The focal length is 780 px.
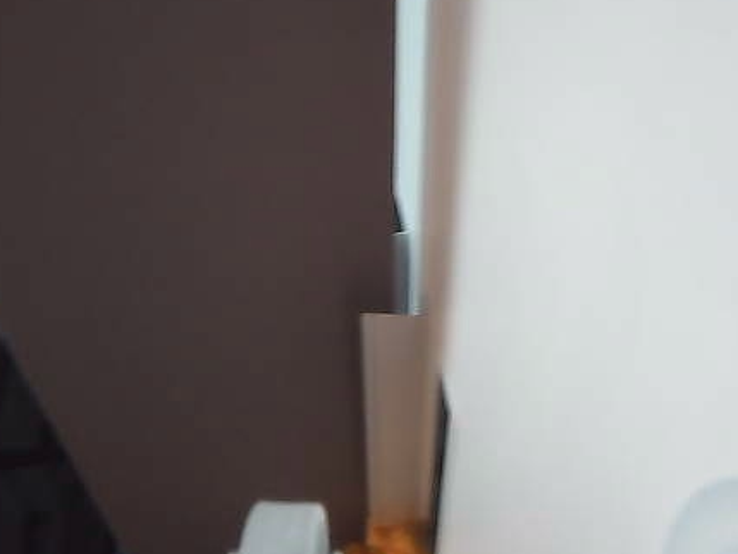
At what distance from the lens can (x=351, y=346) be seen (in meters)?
0.694

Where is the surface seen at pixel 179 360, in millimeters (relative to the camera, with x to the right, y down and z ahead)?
(-163, 72, 675)

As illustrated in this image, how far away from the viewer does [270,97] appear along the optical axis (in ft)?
1.640

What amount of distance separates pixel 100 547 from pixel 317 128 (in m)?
5.183

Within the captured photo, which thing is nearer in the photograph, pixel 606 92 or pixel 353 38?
pixel 606 92

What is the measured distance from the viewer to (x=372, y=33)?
478 millimetres

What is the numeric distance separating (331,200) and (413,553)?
433 mm

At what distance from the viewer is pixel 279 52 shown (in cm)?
47.7

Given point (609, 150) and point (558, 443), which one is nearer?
point (609, 150)

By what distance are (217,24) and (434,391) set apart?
1.188 ft

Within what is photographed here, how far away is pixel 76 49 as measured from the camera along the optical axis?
45.7cm

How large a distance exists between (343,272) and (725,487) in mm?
454

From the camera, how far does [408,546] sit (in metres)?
0.824

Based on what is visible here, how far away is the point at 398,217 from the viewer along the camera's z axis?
604 millimetres

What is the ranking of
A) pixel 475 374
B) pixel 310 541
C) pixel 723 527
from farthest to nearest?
1. pixel 475 374
2. pixel 723 527
3. pixel 310 541

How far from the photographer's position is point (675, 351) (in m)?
0.205

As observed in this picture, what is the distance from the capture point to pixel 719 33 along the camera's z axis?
16.9cm

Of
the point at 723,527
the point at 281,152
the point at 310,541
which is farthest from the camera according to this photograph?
the point at 281,152

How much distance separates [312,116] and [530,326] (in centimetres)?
24.1

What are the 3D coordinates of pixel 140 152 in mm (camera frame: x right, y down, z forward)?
(-150, -82, 515)

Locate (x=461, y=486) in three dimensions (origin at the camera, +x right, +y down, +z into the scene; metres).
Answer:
(0.066, 0.148, 0.554)

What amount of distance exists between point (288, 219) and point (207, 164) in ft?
0.250
